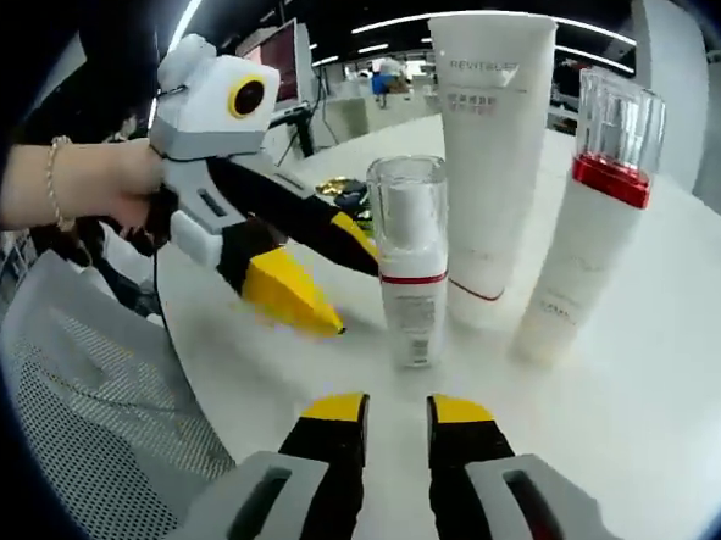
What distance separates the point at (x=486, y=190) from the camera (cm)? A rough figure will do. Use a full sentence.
The point at (x=486, y=190) sits 11 cm from the camera.
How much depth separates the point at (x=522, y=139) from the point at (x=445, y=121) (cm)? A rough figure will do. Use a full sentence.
From the camera, the point at (x=445, y=121) is more distant than the point at (x=522, y=139) by 2 cm.
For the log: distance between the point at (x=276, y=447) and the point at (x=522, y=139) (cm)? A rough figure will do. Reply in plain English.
Straight-line distance, the point at (x=276, y=447) to the point at (x=522, y=139): 21 cm.
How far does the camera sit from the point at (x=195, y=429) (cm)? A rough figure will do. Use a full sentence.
The point at (x=195, y=429) is at a depth of 14 cm.
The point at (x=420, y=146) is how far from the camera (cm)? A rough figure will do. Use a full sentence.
The distance from the camera to the point at (x=420, y=146) is 52 cm.
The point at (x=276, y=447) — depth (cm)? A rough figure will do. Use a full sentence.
Measured from the camera, the point at (x=276, y=447) is 12 cm away.
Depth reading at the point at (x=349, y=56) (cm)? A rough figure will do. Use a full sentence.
The camera sees the point at (x=349, y=56) at a depth of 390 cm.
